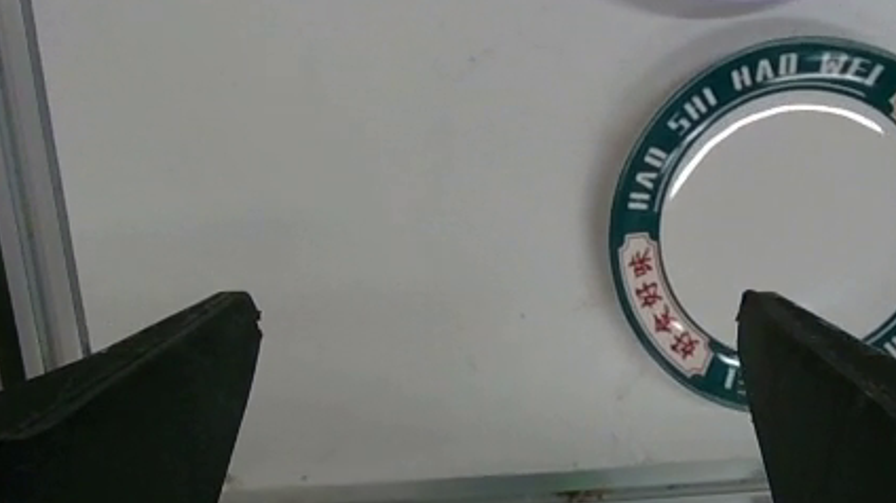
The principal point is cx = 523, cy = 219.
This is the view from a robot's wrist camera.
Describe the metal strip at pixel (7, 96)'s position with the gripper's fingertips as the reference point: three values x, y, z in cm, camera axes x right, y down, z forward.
(-23.9, -7.5, 24.0)
